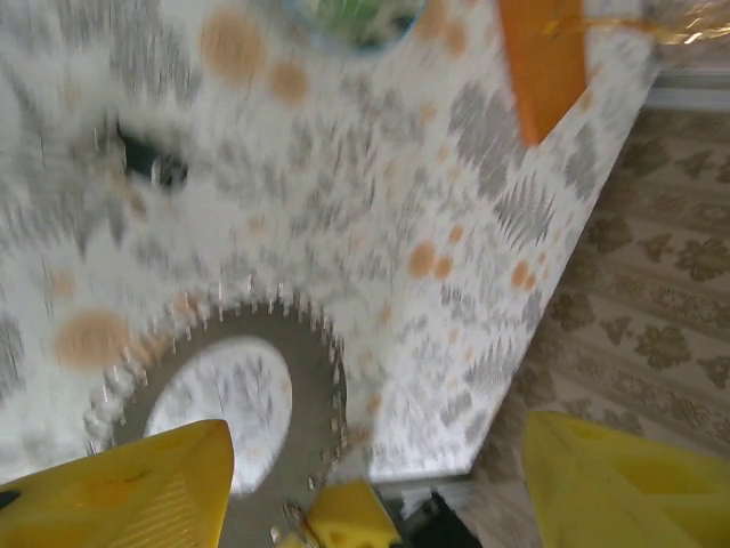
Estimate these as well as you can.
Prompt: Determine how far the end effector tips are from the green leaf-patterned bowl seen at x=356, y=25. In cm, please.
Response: 26.4 cm in a straight line.

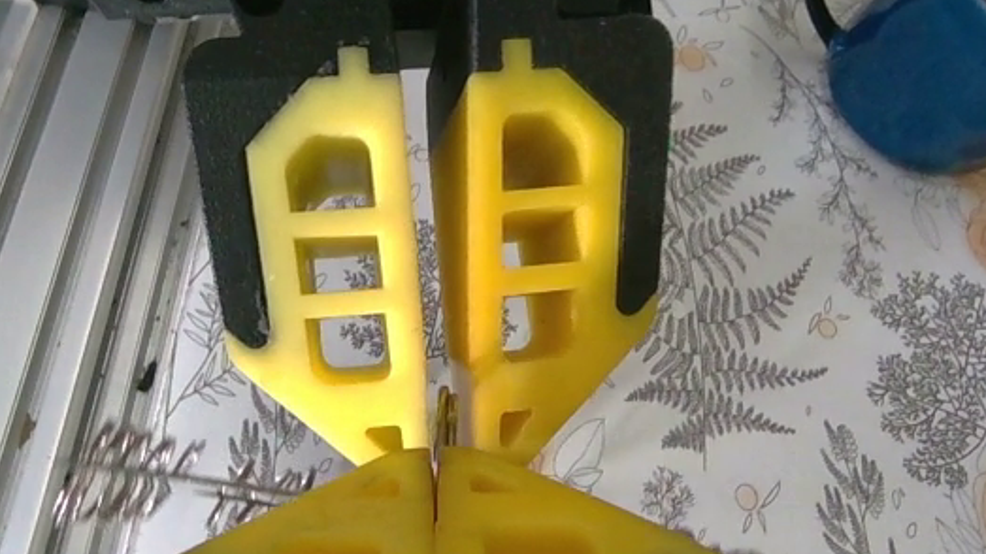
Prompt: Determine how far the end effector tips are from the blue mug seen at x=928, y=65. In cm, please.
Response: 26.4 cm in a straight line.

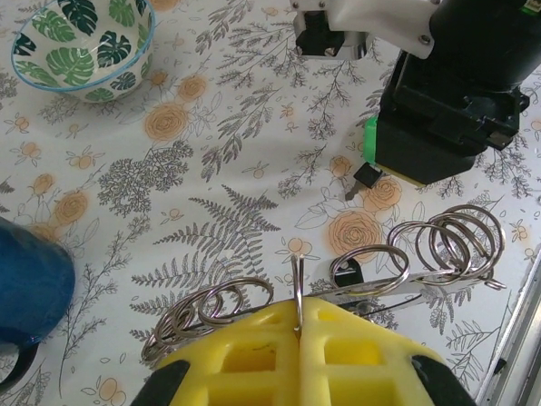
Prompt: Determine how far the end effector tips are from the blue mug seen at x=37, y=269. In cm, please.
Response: 21.0 cm in a straight line.

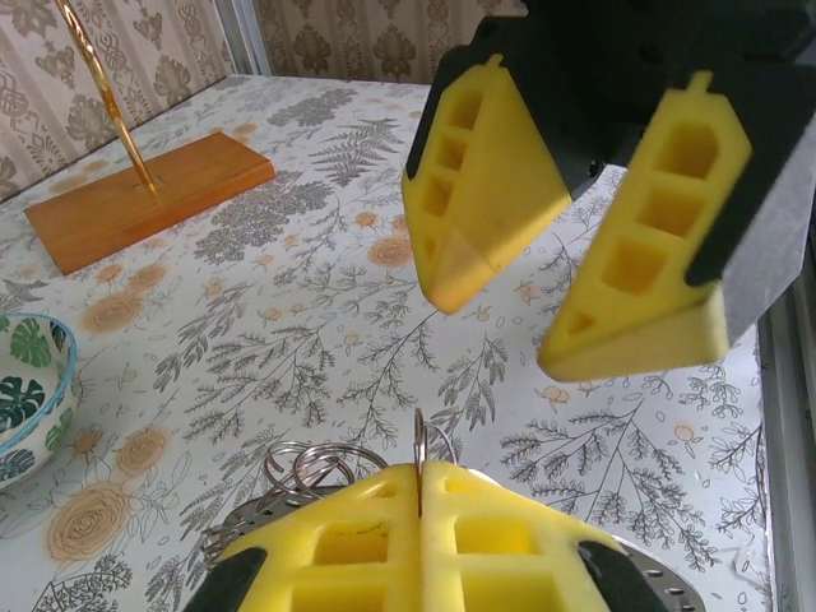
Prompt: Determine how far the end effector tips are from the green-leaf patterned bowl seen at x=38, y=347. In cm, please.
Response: 30.7 cm in a straight line.

